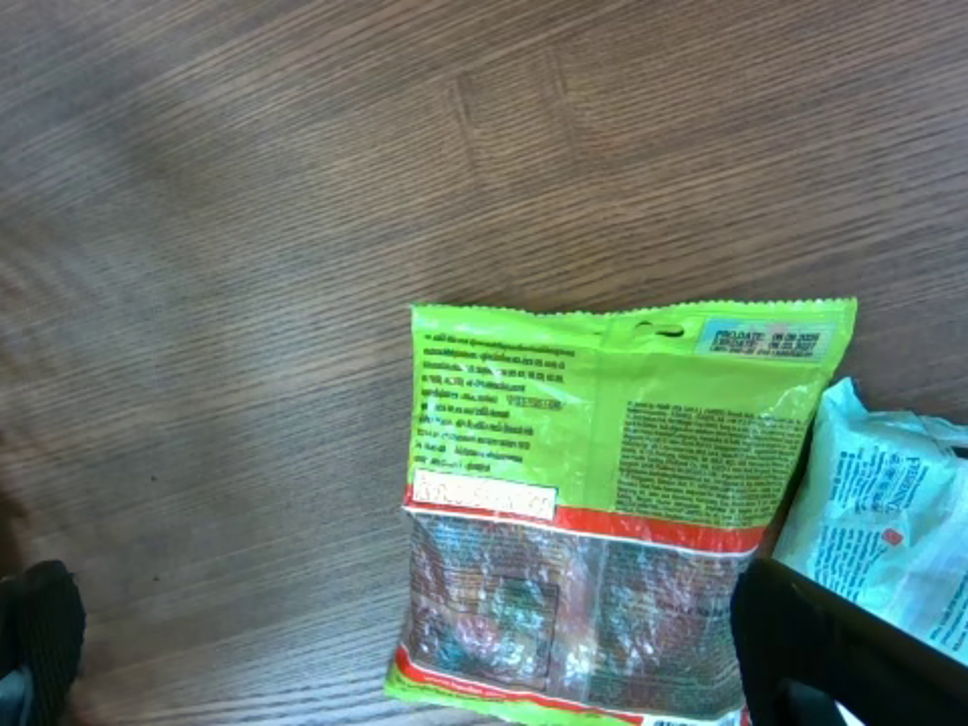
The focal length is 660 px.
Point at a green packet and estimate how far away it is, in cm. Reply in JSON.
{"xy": [614, 424], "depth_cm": 22.0}
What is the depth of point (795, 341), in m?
0.208
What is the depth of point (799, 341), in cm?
20.8
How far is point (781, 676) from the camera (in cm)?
8.3
